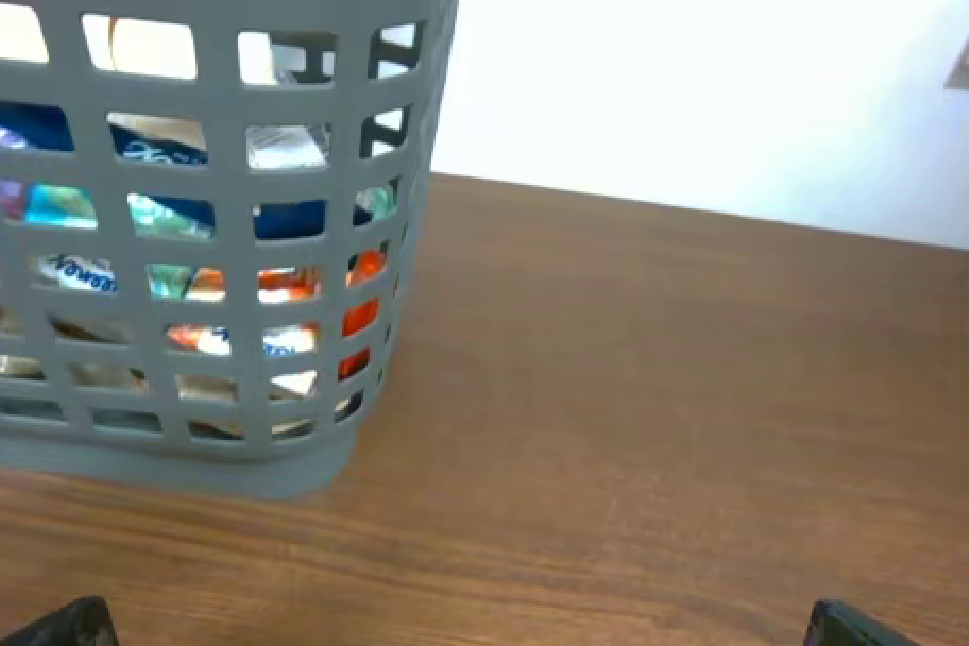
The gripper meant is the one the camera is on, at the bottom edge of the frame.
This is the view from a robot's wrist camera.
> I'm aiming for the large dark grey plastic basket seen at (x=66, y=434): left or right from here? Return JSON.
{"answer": "left"}
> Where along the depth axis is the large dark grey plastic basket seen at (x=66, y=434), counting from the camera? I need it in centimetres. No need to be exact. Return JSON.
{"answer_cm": 27}
